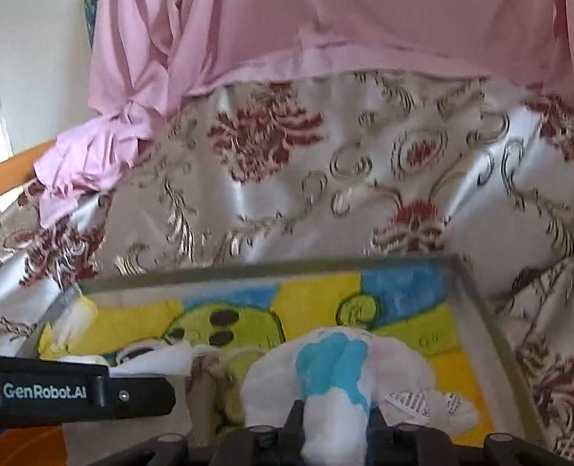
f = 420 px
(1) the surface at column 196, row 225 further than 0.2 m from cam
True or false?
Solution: true
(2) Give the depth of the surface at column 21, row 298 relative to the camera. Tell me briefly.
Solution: Roughly 0.349 m from the viewpoint.
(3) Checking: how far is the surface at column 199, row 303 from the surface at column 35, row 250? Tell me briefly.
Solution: approx 0.235 m
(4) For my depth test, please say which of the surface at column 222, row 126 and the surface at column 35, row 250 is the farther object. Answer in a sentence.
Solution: I think the surface at column 222, row 126.
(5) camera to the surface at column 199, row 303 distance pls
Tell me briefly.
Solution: 0.356 m, roughly.
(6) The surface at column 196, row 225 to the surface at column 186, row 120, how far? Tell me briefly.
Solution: About 0.255 m, straight-line.
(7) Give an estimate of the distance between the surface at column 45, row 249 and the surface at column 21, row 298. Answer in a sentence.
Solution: That's roughly 0.105 m.
